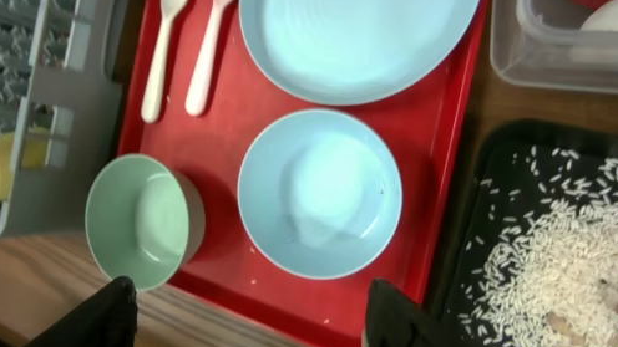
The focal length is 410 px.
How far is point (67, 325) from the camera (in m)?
0.068
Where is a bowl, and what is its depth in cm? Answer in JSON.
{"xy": [319, 182], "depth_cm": 33.1}
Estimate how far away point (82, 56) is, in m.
0.389
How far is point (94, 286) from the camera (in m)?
0.440
